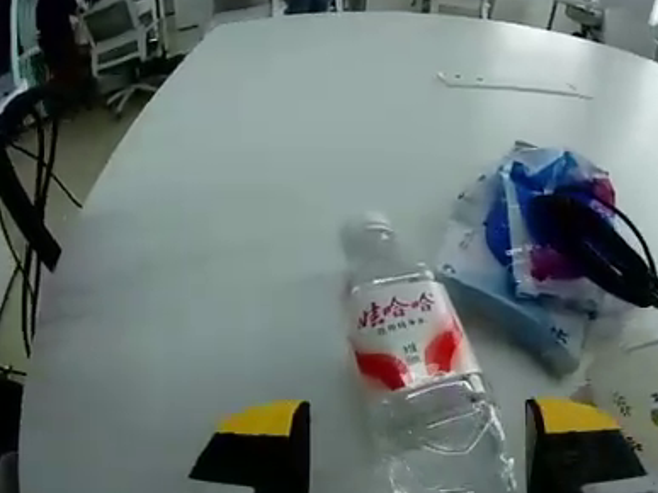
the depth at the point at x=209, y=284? 233 millimeters.
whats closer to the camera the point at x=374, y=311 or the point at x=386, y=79 The point at x=374, y=311.
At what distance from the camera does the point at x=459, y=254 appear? 214 millimeters.
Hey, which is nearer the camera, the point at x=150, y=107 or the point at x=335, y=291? The point at x=335, y=291.
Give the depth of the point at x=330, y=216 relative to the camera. 270 millimeters.
